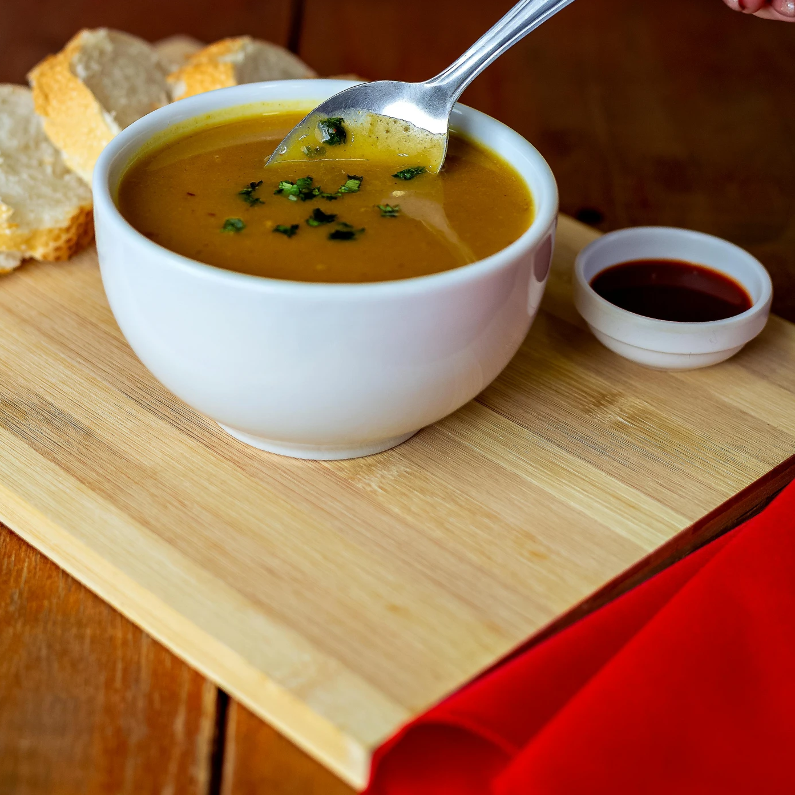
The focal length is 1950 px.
- How far is the slice of white bread near <95, 92> to the surface at <742, 480>?
- approx 28.0 cm
- What's the difference between how far the slice of white bread near <95, 92> is and how far the surface at <742, 480> is from the camera?
- Close to 14.9 cm.
- Between the bowl rim near <314, 287> and the surface at <11, 58>, what's closest to the camera?
- Looks like the bowl rim near <314, 287>.
- Tell me the distance from the viewpoint to the surface at <360, 518>.
- 54.3 cm from the camera.
- what depth is the surface at <28, 458> at
- Maybe 56.2 cm.
